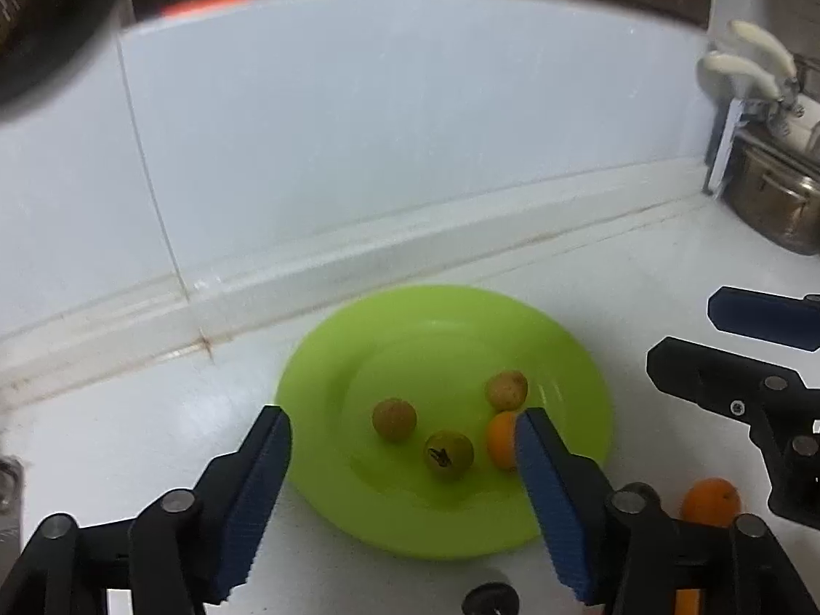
Distance of the smaller orange at [499, 435] relative to the round brown fruit at [393, 419]? Tell me briefly.
=> ~6.1 centimeters
If you measured straight from the green plate at [429, 347] to the steel pot at [777, 199] with a ruler, what would you get? Tell me briefly.
=> They're about 52.3 centimeters apart.
Quick check: width of the green fruit at [445, 451]? Tell me briefly.
=> 2.7 centimeters
